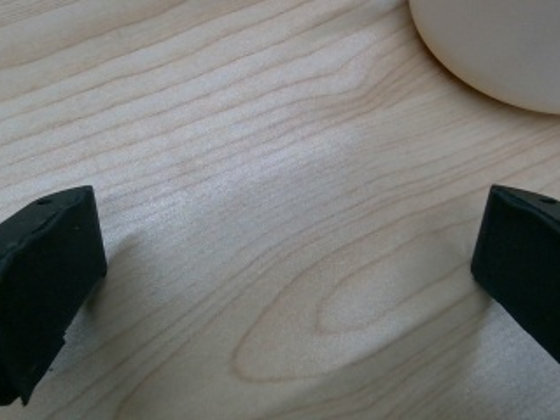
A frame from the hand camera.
Q: How distant is point (412, 223) from point (522, 72), in millimeters?
A: The estimated distance from point (412, 223) to point (522, 72) is 51 millimetres.
Q: How far off is point (20, 58) from point (177, 200), in millimeters?
A: Going straight from point (177, 200) to point (20, 58) covers 73 millimetres.
Q: please estimate depth for point (345, 193)
(in millimeters)
A: Point (345, 193) has a depth from the camera of 106 millimetres.
Q: Tell me: point (419, 39) or point (412, 223), which is nearer the camera?
A: Comparing how far point (419, 39) and point (412, 223) are from the camera, the nearer is point (412, 223).
